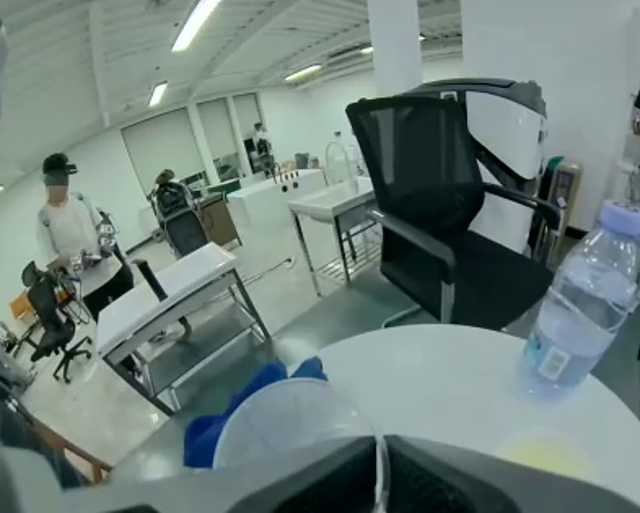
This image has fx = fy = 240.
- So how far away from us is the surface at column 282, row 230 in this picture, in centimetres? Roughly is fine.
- Maybe 342 centimetres.
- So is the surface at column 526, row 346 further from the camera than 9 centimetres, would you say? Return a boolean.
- true
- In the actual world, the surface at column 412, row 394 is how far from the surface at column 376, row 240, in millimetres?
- Close to 1933 millimetres.
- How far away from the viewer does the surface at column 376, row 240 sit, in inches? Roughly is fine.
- The surface at column 376, row 240 sits about 82 inches away.
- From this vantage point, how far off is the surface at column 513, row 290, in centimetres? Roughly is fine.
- Approximately 58 centimetres.
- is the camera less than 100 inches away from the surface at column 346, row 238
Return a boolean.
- true
